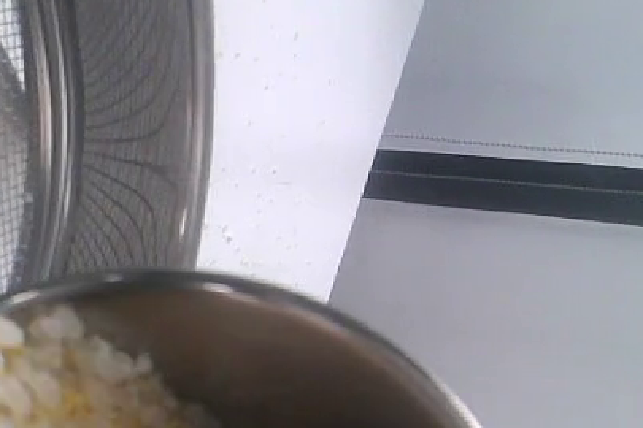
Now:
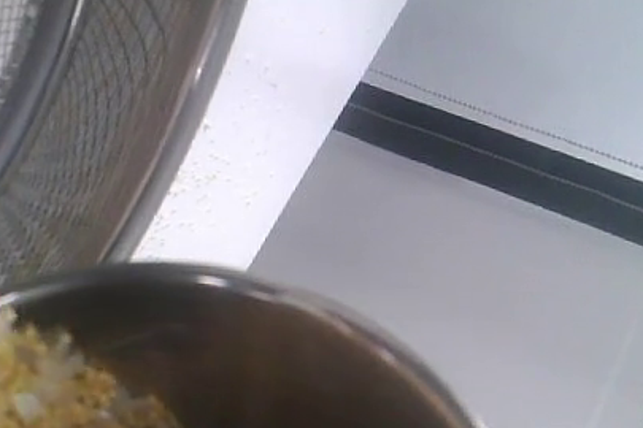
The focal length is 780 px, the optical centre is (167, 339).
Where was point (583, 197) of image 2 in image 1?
[642, 199]
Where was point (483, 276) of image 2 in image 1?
[562, 302]
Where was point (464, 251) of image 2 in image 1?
[534, 281]
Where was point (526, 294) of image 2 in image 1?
[613, 309]
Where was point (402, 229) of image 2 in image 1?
[464, 275]
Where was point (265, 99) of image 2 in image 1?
[281, 197]
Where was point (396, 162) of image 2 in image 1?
[439, 213]
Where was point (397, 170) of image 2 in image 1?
[442, 220]
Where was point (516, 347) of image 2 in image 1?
[620, 366]
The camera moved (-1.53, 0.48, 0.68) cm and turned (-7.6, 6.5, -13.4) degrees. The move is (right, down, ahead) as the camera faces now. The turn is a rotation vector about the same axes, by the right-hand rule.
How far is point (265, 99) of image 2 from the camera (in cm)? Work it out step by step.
Same point in image 1: (281, 197)
Lens distortion: small
Corrected for the turn = (281, 197) rotated by (7.6, -6.5, 13.4) degrees = (237, 111)
Disparity in x = 237 − 265 = -28 px
Pixels from centre = 237 − 167 = 70 px
Depth = (focal length × move right − pixels from centre × move ahead) / disparity = (780 × (-1.53) − 70 × 0.68) / (-28) = (-1193.4 − 47.6) / (-28) = -1241 / (-28) = 44.3 cm
